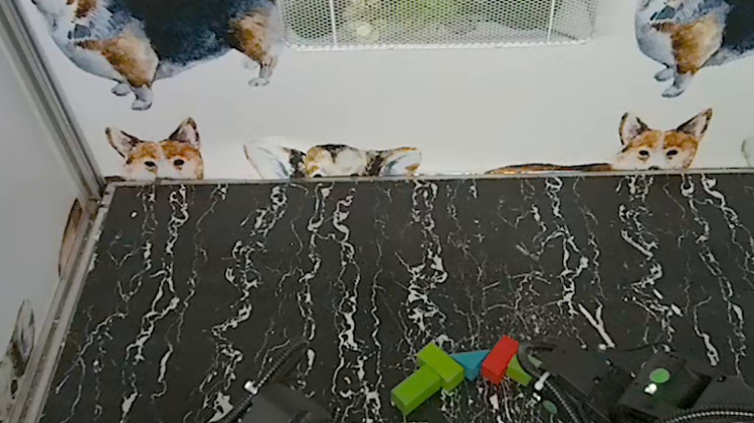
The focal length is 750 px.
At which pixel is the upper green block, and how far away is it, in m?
(442, 366), 0.990 m
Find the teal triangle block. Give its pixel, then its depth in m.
(469, 362), 0.991 m
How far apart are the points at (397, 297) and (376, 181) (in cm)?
24.8
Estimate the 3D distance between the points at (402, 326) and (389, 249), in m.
0.141
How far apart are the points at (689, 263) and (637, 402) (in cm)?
60.5
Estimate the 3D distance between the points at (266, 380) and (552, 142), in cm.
77.6
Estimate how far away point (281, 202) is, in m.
1.219
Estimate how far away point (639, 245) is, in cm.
115.3
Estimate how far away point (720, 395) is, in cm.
57.6
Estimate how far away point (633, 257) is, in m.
1.138
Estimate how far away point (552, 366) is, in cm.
65.1
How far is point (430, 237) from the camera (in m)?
1.165
